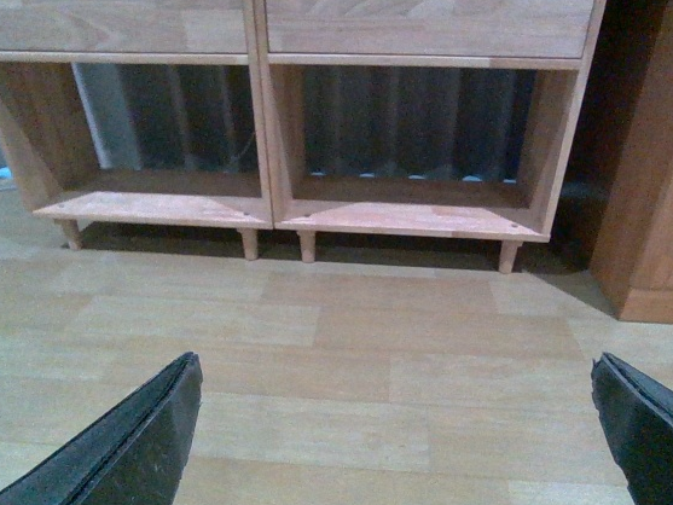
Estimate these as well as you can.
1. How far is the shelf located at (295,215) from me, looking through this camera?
1.119 m
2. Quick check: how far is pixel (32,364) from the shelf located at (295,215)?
0.589 m
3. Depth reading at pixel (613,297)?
0.954 m
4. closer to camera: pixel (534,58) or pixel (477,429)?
pixel (477,429)
